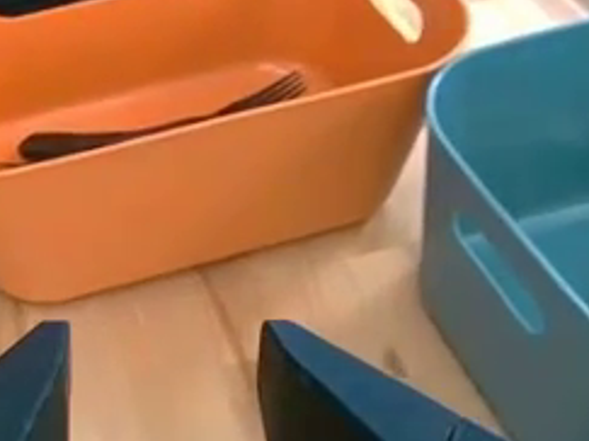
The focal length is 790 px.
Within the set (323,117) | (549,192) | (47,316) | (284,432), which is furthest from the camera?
(549,192)

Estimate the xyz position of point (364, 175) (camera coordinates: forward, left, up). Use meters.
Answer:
(0.420, -0.033, 0.023)

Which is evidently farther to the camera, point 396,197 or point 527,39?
point 396,197

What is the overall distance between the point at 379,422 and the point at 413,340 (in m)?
0.34

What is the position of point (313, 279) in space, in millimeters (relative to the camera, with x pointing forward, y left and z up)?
(437, -8, -32)

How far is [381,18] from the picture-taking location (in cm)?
47.3

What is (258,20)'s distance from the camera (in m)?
0.53

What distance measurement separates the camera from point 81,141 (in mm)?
486

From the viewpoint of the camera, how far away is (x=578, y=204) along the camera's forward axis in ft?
1.56

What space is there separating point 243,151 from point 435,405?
11.31 inches

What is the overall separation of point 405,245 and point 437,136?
127mm

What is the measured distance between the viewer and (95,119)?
50.6 centimetres

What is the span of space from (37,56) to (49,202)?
17.5 cm

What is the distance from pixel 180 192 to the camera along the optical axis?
0.37m

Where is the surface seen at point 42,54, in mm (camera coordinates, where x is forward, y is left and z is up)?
(478, 157, 105)

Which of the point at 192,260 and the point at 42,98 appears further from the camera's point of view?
the point at 42,98

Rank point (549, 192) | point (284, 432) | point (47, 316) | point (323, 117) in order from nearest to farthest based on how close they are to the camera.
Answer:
point (284, 432)
point (323, 117)
point (47, 316)
point (549, 192)

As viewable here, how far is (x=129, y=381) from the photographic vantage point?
384mm

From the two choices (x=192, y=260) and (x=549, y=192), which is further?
(x=549, y=192)

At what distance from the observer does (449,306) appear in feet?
1.29

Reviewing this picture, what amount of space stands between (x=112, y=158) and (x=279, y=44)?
23.0 centimetres

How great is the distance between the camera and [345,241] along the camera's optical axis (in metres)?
0.46

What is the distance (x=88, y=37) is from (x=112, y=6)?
2.5 cm
